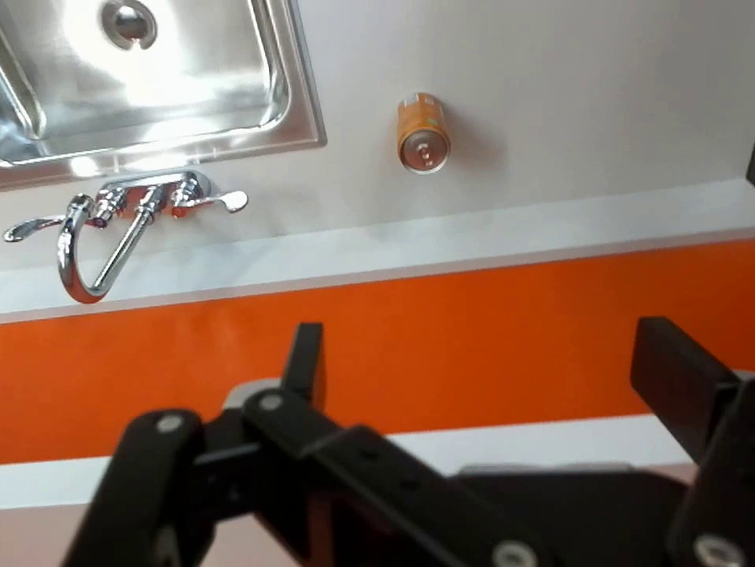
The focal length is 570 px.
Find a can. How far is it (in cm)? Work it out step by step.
Pixel: (423, 136)
Opposite edges: (397, 133), (447, 133)
Span in the image = 447 − 397 = 50 px
Physical span ≈ 5.6 cm
Depth = focal length × physical span / span in the image = 570 × 5.6 / 50 = 63.8 cm
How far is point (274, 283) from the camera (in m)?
0.738
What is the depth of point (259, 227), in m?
0.805
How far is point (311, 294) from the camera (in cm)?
72.9
